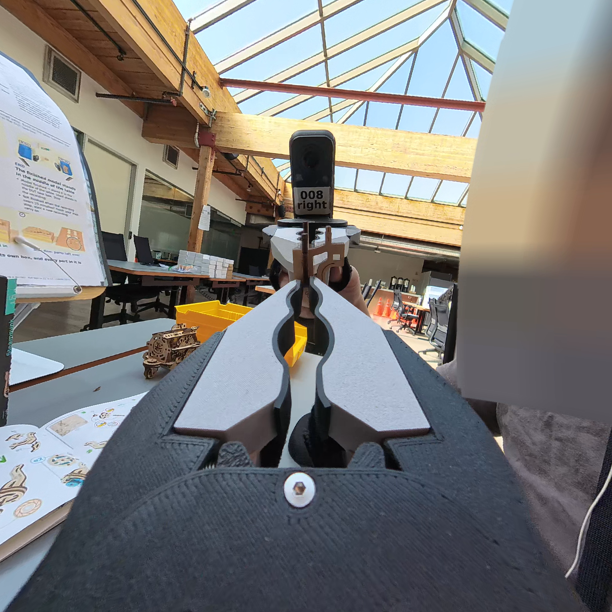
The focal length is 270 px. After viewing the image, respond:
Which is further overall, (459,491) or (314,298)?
(314,298)

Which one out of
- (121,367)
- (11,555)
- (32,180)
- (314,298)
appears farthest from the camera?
(121,367)

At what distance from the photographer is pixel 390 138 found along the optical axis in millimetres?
4147

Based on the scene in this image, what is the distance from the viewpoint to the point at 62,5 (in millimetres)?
2979

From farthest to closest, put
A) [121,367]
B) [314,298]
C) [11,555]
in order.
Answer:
[121,367] → [11,555] → [314,298]

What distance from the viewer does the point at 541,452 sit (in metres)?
0.262

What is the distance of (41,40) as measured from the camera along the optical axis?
3160 mm

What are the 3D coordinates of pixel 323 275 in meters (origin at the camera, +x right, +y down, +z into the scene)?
(0.011, -0.019, 0.165)

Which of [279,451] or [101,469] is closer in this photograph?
[101,469]

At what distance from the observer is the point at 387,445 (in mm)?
62

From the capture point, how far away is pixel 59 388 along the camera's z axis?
0.391m

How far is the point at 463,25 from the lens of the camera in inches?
171.94

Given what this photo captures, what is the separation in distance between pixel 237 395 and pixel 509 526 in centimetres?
6.3

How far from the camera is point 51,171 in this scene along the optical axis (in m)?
0.416

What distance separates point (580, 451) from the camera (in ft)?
0.763

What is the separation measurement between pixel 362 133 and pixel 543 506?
4.968 metres

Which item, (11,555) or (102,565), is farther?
(11,555)

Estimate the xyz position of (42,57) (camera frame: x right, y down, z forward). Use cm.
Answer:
(-316.6, -299.8, 320.3)

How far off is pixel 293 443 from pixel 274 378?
1.035ft

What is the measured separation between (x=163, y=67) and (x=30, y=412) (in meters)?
4.644

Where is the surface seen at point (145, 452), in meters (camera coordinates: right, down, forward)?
(-0.036, 0.033, 0.061)

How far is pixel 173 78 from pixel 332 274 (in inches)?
190.56
